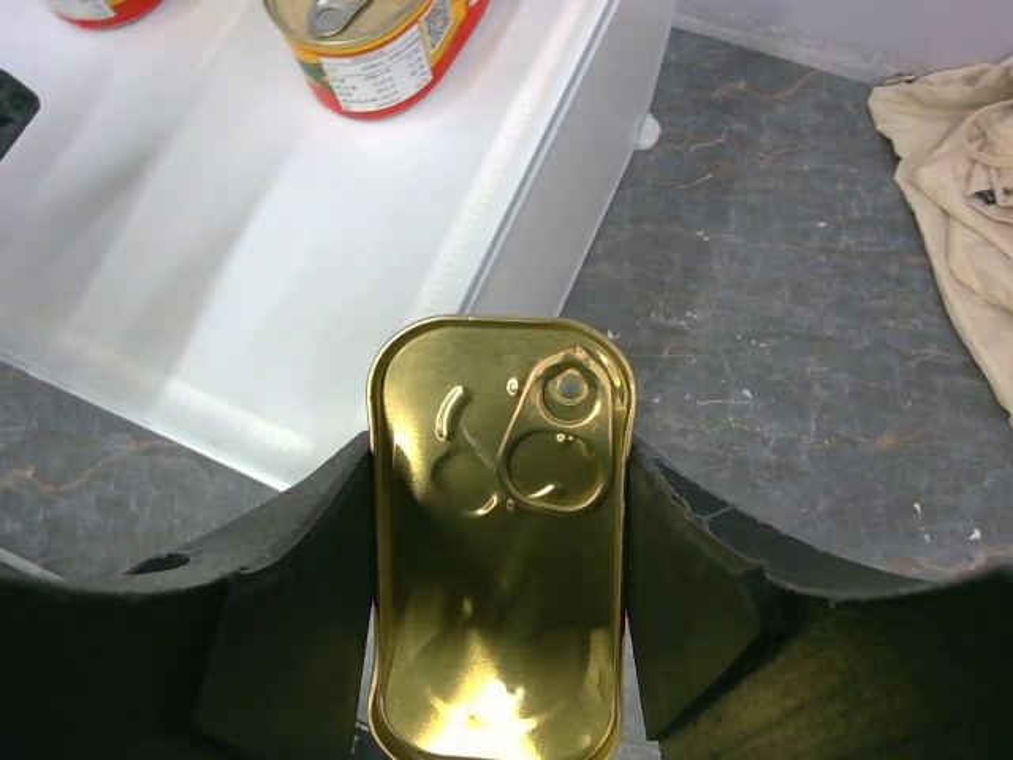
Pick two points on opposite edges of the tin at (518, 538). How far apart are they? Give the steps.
Real span ~ 5.0 cm
Edge pixels: (377, 538), (621, 538)
Apparent span = 621 - 377 = 244 px
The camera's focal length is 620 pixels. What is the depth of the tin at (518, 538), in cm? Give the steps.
Distance = focal length * real span / apparent span = 620 * 5.0 / 244 = 12.7 cm
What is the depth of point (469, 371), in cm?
12.9
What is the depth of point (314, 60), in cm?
22.9
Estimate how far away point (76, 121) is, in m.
0.265
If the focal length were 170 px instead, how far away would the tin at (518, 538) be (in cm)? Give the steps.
Distance = focal length * real span / apparent span = 170 * 5.0 / 244 = 3.5 cm
